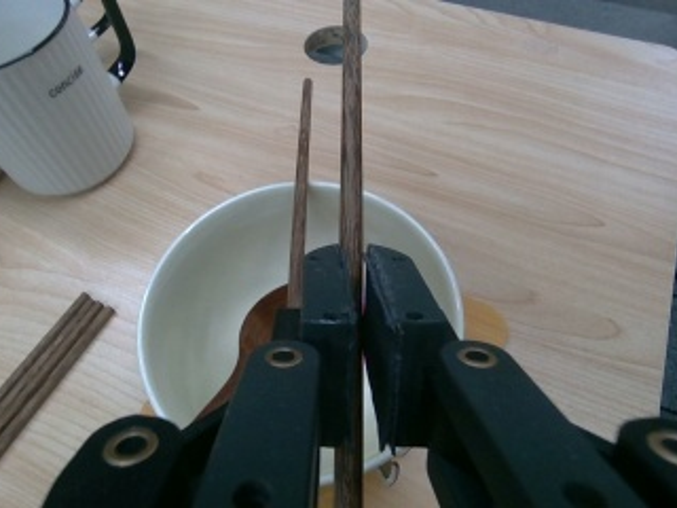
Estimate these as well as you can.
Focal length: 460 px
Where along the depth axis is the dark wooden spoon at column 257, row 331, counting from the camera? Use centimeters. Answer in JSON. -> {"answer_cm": 20}
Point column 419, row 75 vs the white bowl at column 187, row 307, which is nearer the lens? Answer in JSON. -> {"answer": "white bowl at column 187, row 307"}
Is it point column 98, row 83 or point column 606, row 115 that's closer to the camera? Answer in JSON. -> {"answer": "point column 98, row 83"}
